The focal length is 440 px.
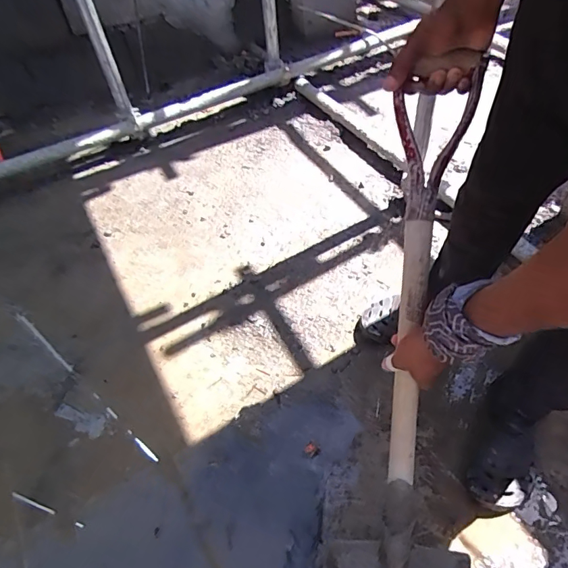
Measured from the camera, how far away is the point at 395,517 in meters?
0.63

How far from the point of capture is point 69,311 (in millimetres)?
1246

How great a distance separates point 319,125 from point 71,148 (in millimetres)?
1006

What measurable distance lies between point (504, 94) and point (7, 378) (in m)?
1.21

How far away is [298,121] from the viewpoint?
1865mm

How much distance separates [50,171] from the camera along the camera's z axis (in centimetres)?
177.0

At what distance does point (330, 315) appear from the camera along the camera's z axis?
45.69 inches

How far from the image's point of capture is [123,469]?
929 millimetres

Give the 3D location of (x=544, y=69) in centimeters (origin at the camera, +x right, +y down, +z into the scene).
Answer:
(30.0, -24.3, 52.4)

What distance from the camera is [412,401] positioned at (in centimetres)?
61.4

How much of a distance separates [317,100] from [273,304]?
110.0cm

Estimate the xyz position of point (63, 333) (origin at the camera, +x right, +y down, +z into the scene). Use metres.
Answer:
(-0.596, 0.139, 1.192)

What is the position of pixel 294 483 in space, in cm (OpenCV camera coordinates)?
(2.3, 41.5, 87.3)

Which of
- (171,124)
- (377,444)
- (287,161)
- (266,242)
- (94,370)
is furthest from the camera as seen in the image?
(171,124)

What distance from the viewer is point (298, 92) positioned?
1959 millimetres

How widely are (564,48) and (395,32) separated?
1.83 m

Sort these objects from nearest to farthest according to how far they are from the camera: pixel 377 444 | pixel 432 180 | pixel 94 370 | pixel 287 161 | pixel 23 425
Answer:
pixel 432 180 < pixel 377 444 < pixel 23 425 < pixel 94 370 < pixel 287 161

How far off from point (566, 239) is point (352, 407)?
2.218 ft

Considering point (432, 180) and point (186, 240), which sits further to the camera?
point (186, 240)

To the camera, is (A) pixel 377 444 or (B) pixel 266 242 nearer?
(A) pixel 377 444

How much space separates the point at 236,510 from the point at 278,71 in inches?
69.23

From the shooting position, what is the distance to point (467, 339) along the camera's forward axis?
47.6cm

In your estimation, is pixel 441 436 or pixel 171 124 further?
pixel 171 124
